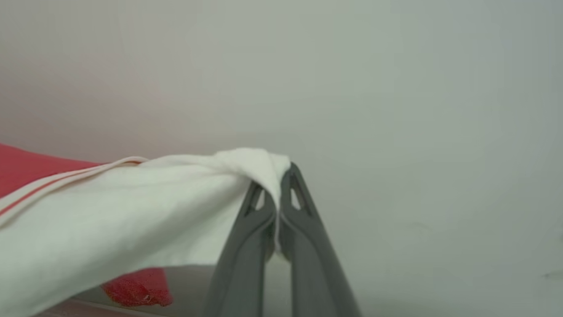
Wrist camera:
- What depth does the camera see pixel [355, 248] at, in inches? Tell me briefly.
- 14.6 inches, roughly.
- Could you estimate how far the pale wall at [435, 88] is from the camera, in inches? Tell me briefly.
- Maybe 9.8 inches.
